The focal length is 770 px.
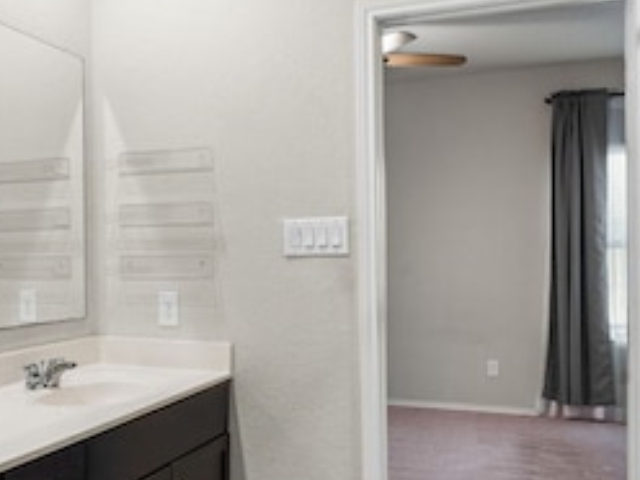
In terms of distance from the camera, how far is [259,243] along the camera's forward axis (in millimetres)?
2482

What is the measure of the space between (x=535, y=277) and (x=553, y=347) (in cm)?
50

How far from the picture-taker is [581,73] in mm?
5787

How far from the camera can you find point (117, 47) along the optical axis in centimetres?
263

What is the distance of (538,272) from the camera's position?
230 inches

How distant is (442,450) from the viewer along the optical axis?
4.74 meters

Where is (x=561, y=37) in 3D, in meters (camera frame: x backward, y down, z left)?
(-5.03, -1.23, -1.41)

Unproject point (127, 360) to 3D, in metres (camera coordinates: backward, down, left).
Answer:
(-2.57, 0.41, 0.67)

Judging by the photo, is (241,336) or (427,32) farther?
(427,32)

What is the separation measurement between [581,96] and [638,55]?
142 inches

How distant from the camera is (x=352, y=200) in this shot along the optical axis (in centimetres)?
240

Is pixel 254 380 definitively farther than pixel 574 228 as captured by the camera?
No

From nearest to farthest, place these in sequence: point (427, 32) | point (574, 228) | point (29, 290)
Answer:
point (29, 290) → point (427, 32) → point (574, 228)

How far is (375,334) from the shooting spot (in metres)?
2.40

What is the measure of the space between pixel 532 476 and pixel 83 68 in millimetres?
3130

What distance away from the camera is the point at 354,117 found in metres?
2.40

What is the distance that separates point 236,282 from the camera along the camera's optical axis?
2502mm

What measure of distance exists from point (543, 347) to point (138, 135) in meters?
4.04

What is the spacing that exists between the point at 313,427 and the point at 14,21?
5.16 feet

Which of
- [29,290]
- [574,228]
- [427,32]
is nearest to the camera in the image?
[29,290]

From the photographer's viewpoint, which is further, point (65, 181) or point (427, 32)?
point (427, 32)

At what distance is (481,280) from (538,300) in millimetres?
405

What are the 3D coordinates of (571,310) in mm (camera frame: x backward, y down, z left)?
(-5623, 490, -1659)
